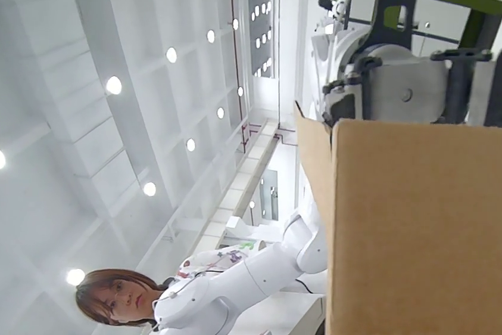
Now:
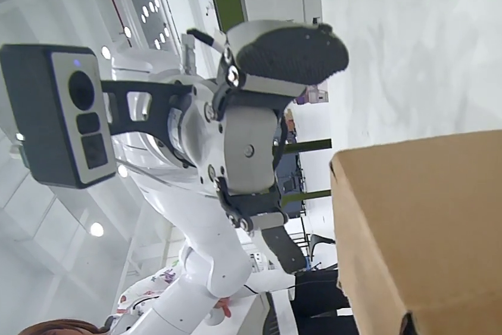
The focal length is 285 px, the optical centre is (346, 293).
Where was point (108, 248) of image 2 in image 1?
[154, 209]
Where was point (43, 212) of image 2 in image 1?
[108, 158]
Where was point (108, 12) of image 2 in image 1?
[223, 2]
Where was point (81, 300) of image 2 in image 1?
[113, 247]
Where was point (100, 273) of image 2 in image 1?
[139, 229]
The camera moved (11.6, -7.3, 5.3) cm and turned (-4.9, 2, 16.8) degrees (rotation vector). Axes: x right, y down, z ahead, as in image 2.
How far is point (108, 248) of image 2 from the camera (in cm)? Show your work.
In image 1: (154, 209)
Lens distortion: too large to triangulate
Depth ~ 498.3 cm
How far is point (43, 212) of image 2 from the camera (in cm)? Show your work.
In image 1: (108, 158)
Lens distortion: too large to triangulate
Depth ~ 386.2 cm
